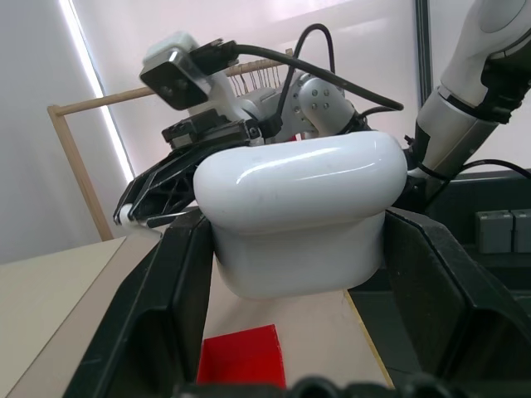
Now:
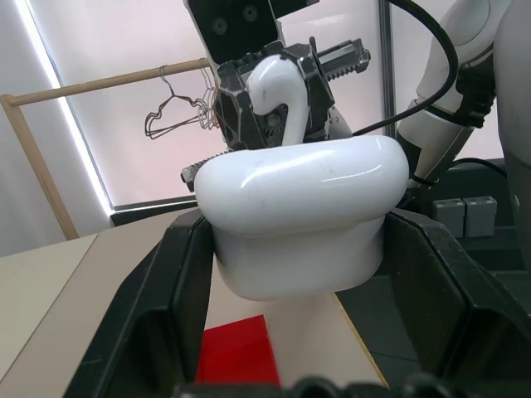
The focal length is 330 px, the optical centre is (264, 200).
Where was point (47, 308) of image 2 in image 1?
[73, 305]
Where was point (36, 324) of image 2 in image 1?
[61, 320]
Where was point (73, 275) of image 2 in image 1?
[100, 275]
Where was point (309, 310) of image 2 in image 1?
[324, 322]
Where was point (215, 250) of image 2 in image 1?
on the gripper
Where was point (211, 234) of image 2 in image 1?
on the gripper
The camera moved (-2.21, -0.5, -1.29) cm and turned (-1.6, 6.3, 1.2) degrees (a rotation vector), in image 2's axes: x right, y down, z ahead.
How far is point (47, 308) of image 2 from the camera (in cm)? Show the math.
Same point in image 1: (73, 305)
Lens distortion: small
Without the rotation = (73, 305) rotated by (1.6, -6.3, -1.2) degrees = (25, 307)
Shift in x = 25 - 47 = -22 px
Pixels from centre = 25 - 264 = -239 px
Depth = (focal length * move right - pixels from centre * move ahead) / shift = (330 * (-2.21) - (-239) * (-1.29)) / (-22) = (-729.3 - 308.31) / (-22) = -1037.61 / (-22) = 47.2 cm
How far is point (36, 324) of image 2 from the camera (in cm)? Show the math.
Same point in image 1: (61, 320)
Lens distortion: small
Without the rotation = (61, 320) rotated by (1.6, -6.3, -1.2) degrees = (12, 323)
Shift in x = 12 - 36 = -24 px
Pixels from centre = 12 - 264 = -252 px
Depth = (focal length * move right - pixels from centre * move ahead) / shift = (330 * (-2.21) - (-252) * (-1.29)) / (-24) = (-729.3 - 325.08) / (-24) = -1054.38 / (-24) = 43.9 cm
